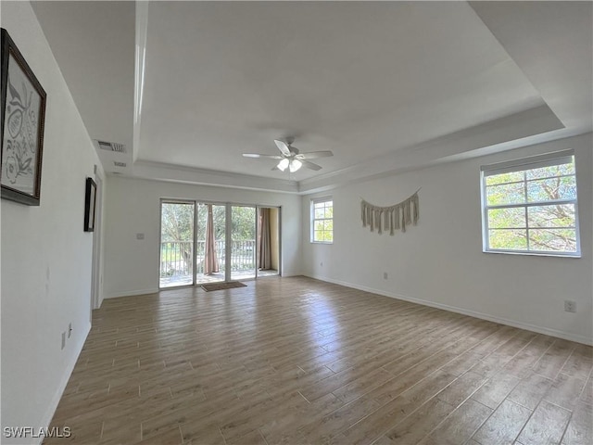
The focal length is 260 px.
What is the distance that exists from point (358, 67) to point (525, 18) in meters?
1.04

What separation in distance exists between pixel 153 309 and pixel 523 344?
4.96 meters

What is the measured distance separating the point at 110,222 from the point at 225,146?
278 cm

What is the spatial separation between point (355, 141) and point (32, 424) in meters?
4.08

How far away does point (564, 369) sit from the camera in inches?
93.1

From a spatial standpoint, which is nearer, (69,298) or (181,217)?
(69,298)

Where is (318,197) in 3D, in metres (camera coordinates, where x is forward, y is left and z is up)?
(6.96, -0.58, 0.68)

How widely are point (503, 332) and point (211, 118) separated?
443cm

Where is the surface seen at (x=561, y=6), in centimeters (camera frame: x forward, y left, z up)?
(134, -137, 111)

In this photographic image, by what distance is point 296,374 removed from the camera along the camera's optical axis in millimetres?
2275

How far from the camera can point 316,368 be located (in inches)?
93.0

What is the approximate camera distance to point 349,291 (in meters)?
5.46

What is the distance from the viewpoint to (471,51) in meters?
1.94

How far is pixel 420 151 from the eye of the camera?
413 centimetres

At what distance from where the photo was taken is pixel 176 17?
1.63 m

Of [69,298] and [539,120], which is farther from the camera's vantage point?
[539,120]

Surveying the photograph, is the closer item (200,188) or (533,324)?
(533,324)

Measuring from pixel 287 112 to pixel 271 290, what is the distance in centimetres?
371

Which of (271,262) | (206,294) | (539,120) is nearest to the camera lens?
(539,120)

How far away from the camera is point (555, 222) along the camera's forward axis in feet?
10.5

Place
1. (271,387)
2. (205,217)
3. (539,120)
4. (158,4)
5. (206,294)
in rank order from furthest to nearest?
(205,217), (206,294), (539,120), (271,387), (158,4)

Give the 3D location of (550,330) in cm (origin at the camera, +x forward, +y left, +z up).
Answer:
(314, -308, -131)

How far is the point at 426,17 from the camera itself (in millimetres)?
1639
